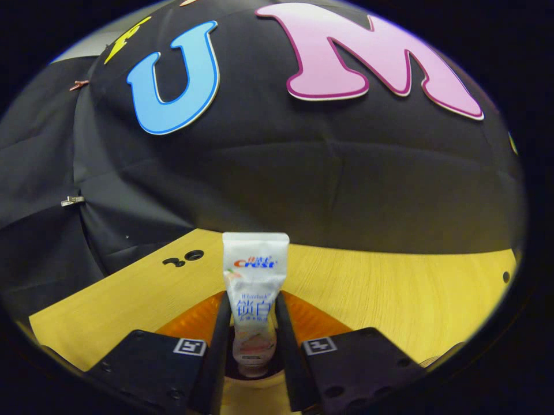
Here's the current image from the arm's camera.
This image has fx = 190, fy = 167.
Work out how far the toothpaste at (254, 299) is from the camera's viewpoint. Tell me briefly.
Maybe 106 mm.

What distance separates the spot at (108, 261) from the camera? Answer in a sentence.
It's about 516 mm away.

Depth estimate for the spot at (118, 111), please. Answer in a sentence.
That's 322 mm.

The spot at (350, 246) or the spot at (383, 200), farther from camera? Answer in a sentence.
The farther one is the spot at (350, 246).

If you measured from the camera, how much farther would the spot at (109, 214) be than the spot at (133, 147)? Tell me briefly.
88 mm behind.

